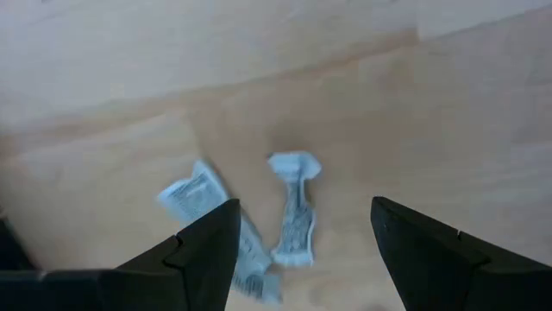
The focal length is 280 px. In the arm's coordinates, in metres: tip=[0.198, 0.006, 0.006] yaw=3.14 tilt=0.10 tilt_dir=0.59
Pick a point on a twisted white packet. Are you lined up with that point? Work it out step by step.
Twisted white packet: pixel (293, 207)
Going straight down, the gripper lands at: (304, 191)
Gap right in the image ≈ -0.004 m
Gap up in the image ≈ -0.008 m
Image right, in the arm's axes = (cos(yaw), sin(yaw)) = (cos(3.14), sin(3.14)) = (-1.000, 0.002)
Image up, in the arm's axes = (-sin(yaw), cos(yaw)) = (-0.002, -1.000)
Move = gap right · image right + gap up · image up = -0.004 · (-1.000, 0.002) + (-0.008) · (-0.002, -1.000) = (0.004, 0.008) m
New position = tip + move = (0.198, 0.006) + (0.004, 0.008) = (0.202, 0.014) m
Length of the move = √(0.004² + 0.008²) = 0.009 m
Lined up (within 0.02 m)? 0.009 < 0.02, so yes
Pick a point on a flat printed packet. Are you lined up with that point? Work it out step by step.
Flat printed packet: pixel (200, 199)
Going straight down, the gripper lands at: (304, 191)
Gap right in the image ≈ -0.048 m
Gap up in the image ≈ -0.007 m
Image right, in the arm's axes = (cos(yaw), sin(yaw)) = (cos(3.14), sin(3.14)) = (-1.000, 0.002)
Image up, in the arm's axes = (-sin(yaw), cos(yaw)) = (-0.002, -1.000)
Move = gap right · image right + gap up · image up = -0.048 · (-1.000, 0.002) + (-0.007) · (-0.002, -1.000) = (0.048, 0.007) m
New position = tip + move = (0.198, 0.006) + (0.048, 0.007) = (0.246, 0.013) m
Length of the move = √(0.048² + 0.007²) = 0.049 m
Lined up (within 0.02 m)? 0.049 ≥ 0.02, so no
